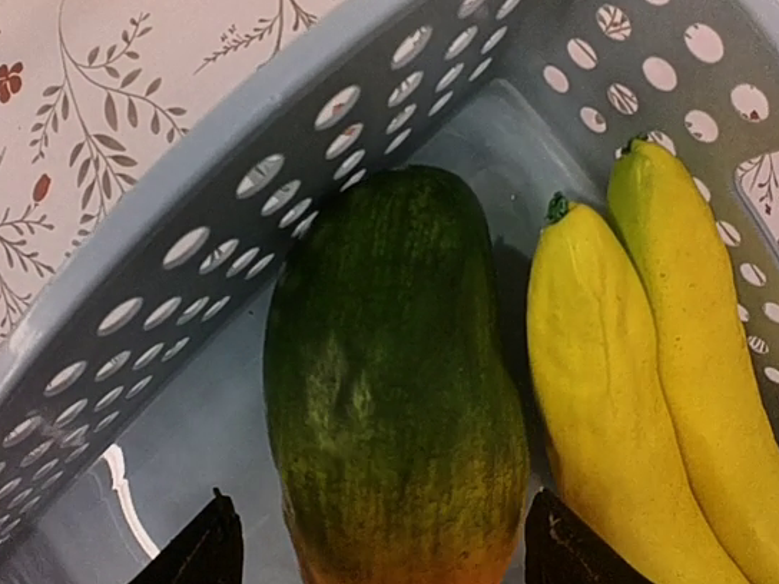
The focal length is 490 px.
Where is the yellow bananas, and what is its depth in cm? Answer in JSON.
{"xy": [660, 401], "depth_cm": 10.4}
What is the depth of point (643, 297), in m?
0.097
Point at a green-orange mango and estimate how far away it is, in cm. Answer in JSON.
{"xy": [395, 395], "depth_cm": 8.9}
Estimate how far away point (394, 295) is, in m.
0.096
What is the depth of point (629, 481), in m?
0.101
